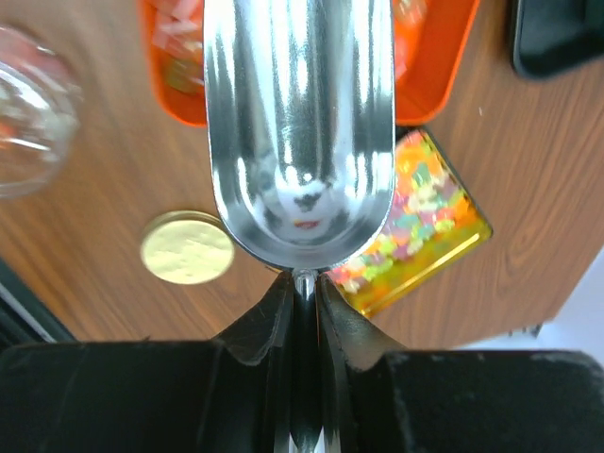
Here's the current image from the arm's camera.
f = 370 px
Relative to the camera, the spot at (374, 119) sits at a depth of 119 mm.
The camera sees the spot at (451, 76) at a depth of 238 mm.
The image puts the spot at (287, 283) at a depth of 124 mm.
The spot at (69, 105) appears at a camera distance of 244 mm.
